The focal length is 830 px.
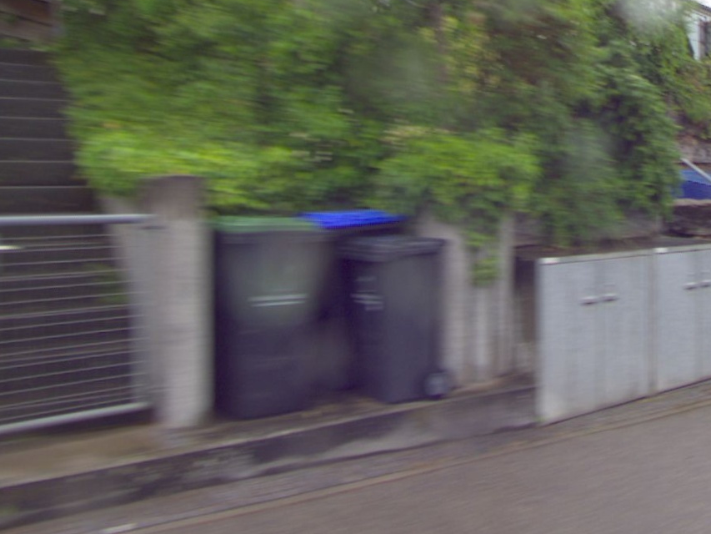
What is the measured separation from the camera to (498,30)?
586 cm

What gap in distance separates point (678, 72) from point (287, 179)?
818cm

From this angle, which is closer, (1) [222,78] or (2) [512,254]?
(2) [512,254]

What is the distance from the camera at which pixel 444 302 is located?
5096mm

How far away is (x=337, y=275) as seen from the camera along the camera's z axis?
5050mm

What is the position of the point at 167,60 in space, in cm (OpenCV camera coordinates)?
(-149, -163, 704)

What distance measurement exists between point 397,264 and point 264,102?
163 cm

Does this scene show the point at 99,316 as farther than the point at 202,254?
Yes

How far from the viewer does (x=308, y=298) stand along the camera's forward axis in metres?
4.66

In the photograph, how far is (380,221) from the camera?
204 inches

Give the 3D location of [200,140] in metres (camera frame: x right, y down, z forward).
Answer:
(-1.02, -0.83, 5.87)

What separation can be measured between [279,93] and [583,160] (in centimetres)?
226

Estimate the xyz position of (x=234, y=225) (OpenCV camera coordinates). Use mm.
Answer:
(-600, -211, 4445)

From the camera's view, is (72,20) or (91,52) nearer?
(91,52)

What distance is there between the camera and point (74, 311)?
4.51 metres

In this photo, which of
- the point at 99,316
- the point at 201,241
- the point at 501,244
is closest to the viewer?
the point at 201,241

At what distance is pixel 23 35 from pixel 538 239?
18.6 ft

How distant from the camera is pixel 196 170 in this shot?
507 cm

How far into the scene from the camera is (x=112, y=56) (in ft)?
24.0

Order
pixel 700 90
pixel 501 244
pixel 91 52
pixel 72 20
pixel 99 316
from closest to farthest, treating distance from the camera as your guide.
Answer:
pixel 99 316, pixel 501 244, pixel 91 52, pixel 72 20, pixel 700 90

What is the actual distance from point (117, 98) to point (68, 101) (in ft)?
1.32

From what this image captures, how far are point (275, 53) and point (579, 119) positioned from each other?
2452 mm

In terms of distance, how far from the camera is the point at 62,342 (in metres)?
4.82
